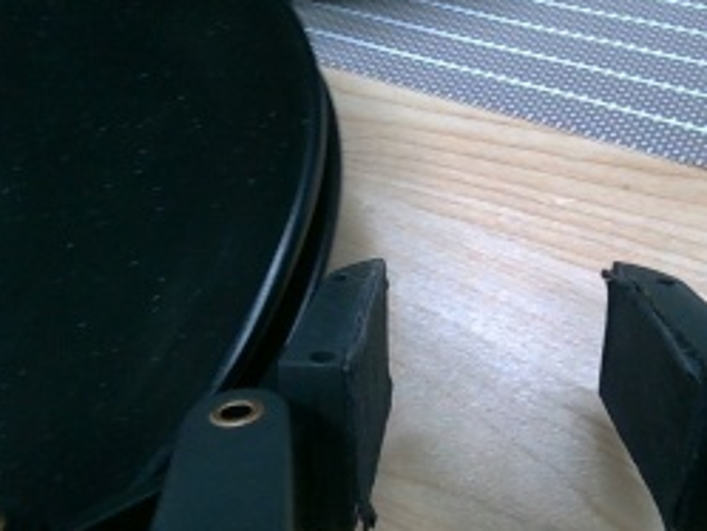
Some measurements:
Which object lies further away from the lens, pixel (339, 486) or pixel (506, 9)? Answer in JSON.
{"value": "pixel (506, 9)"}
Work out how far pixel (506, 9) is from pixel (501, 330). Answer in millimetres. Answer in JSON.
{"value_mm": 111}
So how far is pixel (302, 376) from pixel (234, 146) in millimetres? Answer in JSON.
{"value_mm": 62}
